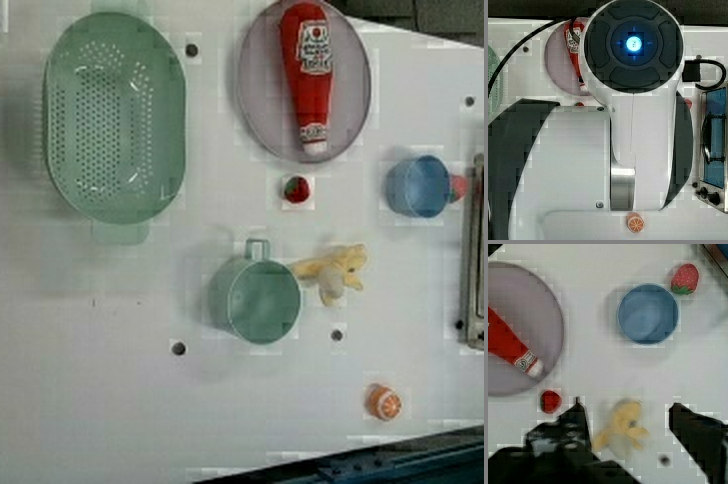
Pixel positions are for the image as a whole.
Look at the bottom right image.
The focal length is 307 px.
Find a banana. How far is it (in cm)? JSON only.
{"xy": [623, 426], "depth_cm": 59.5}
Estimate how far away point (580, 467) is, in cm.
9.0
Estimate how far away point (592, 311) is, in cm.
59.6
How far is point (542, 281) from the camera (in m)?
0.591
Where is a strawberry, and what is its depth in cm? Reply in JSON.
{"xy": [685, 278], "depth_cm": 56.4}
